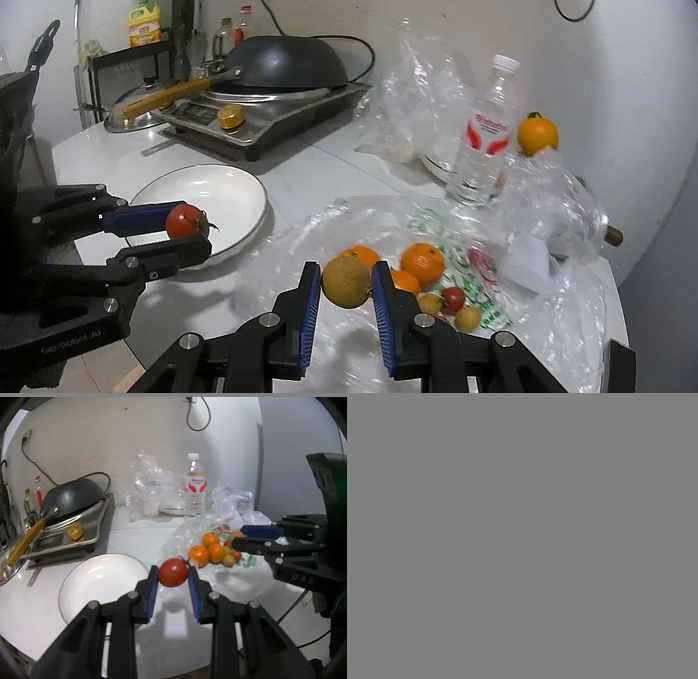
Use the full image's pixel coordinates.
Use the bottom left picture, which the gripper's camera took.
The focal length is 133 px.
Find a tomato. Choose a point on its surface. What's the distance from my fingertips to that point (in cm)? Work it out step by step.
Where the fingertips would meet: pixel (172, 571), depth: about 13.1 cm
Tomato: pixel (173, 572), depth: about 10.7 cm
Forward = object depth - fingertip depth = 10.7 - 13.1 = -2.4 cm
Right of the fingertips: about 0.1 cm
Down from the fingertips: about -0.6 cm
Straight-line distance = sqrt(forward^2 + right^2 + down^2) = sqrt((-2.4)^2 + 0.1^2 + (-0.6)^2) = 2.5 cm
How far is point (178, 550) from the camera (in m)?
0.23
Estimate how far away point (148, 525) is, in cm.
43.8
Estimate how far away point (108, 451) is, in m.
0.49
